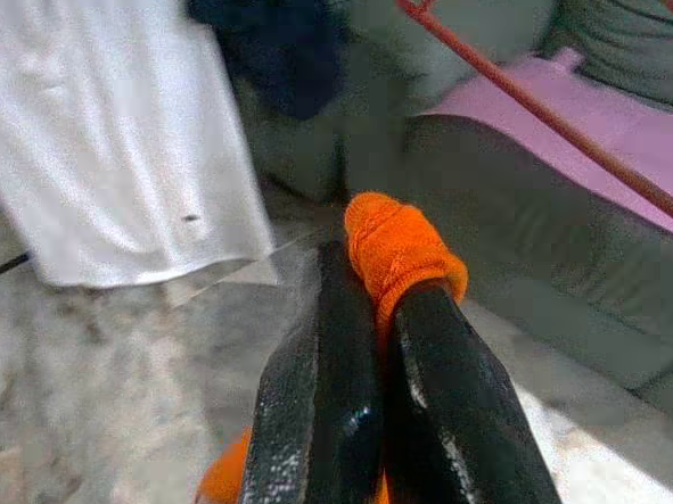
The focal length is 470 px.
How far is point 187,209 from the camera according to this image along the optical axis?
30.99 inches

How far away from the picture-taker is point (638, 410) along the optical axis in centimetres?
93.2

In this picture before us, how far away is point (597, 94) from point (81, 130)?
94.6 centimetres

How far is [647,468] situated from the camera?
0.863 metres

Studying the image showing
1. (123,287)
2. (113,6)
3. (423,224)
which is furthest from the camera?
(123,287)

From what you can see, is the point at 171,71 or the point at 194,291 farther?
the point at 194,291

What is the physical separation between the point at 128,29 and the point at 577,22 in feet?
3.174

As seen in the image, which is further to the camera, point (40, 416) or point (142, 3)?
point (40, 416)

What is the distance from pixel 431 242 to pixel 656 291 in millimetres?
783

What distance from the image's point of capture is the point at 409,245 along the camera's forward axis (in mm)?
75

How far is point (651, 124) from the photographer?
0.869 m

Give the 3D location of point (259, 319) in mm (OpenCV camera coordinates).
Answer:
(-171, 147, 1016)

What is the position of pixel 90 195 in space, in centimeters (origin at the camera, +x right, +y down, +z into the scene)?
(-41.1, -9.5, 76.3)

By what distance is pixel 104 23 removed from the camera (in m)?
0.601

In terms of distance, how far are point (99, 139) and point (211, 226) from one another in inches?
9.26

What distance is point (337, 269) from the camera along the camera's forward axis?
0.076 metres

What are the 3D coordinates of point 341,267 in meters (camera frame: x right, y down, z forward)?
(0.001, 0.003, 0.077)

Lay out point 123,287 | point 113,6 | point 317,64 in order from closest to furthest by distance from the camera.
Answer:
point 113,6
point 317,64
point 123,287

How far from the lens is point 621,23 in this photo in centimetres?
98.4

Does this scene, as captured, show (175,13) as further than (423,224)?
Yes

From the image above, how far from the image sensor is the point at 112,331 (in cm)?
97.6

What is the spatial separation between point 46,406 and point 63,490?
16.5 centimetres

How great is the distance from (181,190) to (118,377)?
1.365ft
